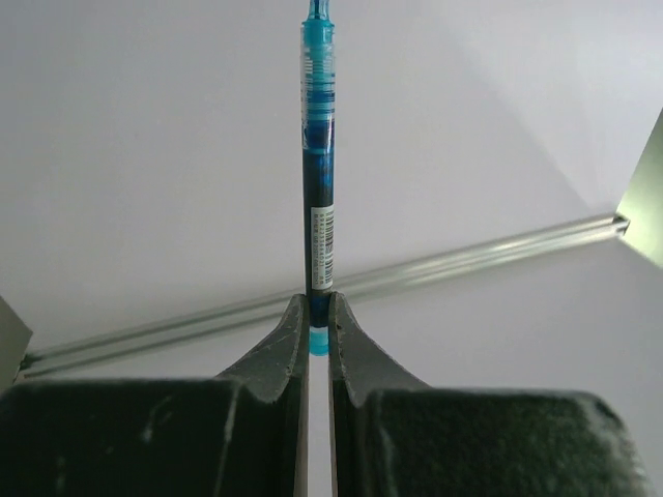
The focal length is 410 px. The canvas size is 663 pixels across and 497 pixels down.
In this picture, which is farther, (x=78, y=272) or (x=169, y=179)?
(x=78, y=272)

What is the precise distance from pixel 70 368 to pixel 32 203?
254 mm

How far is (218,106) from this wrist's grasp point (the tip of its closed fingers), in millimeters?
356

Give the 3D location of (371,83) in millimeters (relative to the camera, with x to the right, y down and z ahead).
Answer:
(45, -190, 455)

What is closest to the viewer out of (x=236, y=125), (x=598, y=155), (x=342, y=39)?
(x=342, y=39)

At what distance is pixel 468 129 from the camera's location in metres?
0.52

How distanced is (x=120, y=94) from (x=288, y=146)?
0.18 metres

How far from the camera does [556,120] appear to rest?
550 mm

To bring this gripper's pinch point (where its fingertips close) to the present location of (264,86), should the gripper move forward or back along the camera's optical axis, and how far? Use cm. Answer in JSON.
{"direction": "forward", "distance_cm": 28.5}

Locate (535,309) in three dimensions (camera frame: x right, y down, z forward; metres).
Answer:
(0.298, 0.084, 0.590)

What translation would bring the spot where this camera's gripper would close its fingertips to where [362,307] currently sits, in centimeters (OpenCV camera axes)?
(5.1, 6.4, 47.2)

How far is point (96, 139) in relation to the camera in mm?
424

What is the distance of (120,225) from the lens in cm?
49.0

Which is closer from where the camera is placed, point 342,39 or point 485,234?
point 342,39

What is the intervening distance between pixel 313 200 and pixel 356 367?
2.28 inches

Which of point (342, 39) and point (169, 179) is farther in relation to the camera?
point (169, 179)

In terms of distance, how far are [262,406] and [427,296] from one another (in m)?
0.61

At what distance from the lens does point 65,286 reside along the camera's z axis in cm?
52.2

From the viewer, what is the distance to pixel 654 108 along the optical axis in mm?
582

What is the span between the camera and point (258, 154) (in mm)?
480

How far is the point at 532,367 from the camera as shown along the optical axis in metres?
0.52

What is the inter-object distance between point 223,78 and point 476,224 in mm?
422

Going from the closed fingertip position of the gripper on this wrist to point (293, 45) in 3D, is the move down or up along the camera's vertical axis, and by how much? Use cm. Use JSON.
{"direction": "up", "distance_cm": 23.3}

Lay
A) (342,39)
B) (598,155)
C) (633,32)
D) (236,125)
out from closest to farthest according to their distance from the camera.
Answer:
(342,39) < (236,125) < (633,32) < (598,155)

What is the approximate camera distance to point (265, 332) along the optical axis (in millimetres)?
601

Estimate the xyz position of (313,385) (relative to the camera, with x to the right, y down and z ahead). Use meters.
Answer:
(-0.003, 0.025, 0.077)

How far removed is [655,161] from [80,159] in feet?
3.46
